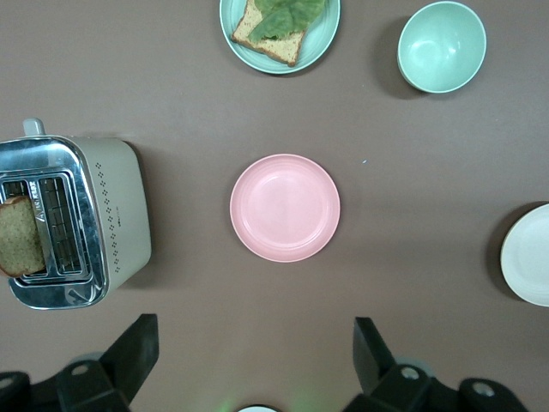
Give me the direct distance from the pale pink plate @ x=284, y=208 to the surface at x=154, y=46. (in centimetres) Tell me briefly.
The distance separating the pale pink plate @ x=284, y=208 and the surface at x=154, y=46 is roughly 36.7 centimetres.
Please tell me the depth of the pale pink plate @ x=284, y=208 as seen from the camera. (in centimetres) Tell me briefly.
The range from the camera to the pale pink plate @ x=284, y=208 is 62.1 centimetres.
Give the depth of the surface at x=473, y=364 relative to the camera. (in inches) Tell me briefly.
Looking through the camera, the surface at x=473, y=364 is about 25.8 inches away.
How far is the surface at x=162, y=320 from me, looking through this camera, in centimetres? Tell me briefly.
Relative to the camera, the surface at x=162, y=320 sits at a depth of 66.9 centimetres.
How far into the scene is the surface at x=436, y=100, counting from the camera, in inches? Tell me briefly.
The estimated depth of the surface at x=436, y=100 from the camera is 22.8 inches.
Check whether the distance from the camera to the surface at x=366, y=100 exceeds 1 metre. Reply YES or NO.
NO
